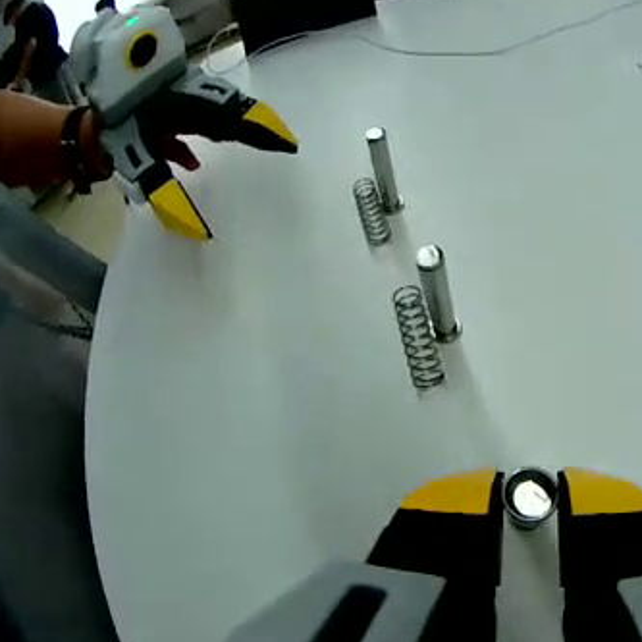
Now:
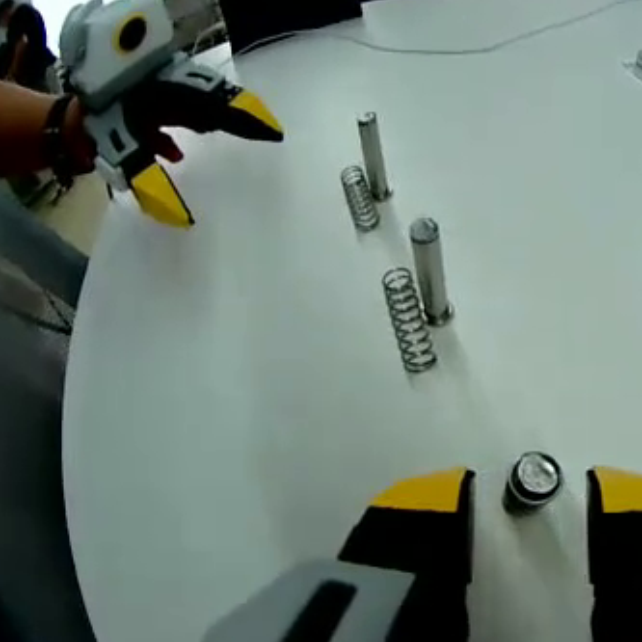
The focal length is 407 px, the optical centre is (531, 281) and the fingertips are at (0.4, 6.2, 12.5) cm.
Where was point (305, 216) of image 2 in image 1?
[319, 228]
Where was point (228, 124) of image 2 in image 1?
[243, 135]
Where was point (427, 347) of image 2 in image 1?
[435, 364]
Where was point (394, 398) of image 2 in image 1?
[404, 412]
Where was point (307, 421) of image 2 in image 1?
[324, 433]
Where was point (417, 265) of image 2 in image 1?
[424, 286]
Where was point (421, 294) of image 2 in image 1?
[429, 312]
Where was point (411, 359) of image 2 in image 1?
[420, 375]
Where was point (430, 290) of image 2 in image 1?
[438, 309]
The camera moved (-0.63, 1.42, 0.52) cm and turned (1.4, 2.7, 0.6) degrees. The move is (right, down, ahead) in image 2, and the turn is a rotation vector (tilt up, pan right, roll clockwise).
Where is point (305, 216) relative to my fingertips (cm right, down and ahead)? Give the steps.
Match in image 1: (319, 228)
Lens distortion: too large to triangulate
Estimated depth ~ 22.6 cm
Right of the camera ~ -14.2 cm
Down from the camera ~ -4.1 cm
Offset = (right, down, depth) - fingertips = (-14.2, -4.1, 22.6) - (0.4, 6.2, 12.5) = (-14.6, -10.3, 10.1) cm
Would the fingertips close on that exact spot? no
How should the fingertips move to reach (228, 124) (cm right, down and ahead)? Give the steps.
Match in image 1: (243, 135)
Lens distortion: too large to triangulate
Estimated depth ~ 19.2 cm
Right of the camera ~ -19.3 cm
Down from the camera ~ -10.0 cm
Offset = (right, down, depth) - fingertips = (-19.3, -10.0, 19.2) - (0.4, 6.2, 12.5) = (-19.7, -16.2, 6.7) cm
Would the fingertips close on that exact spot? no
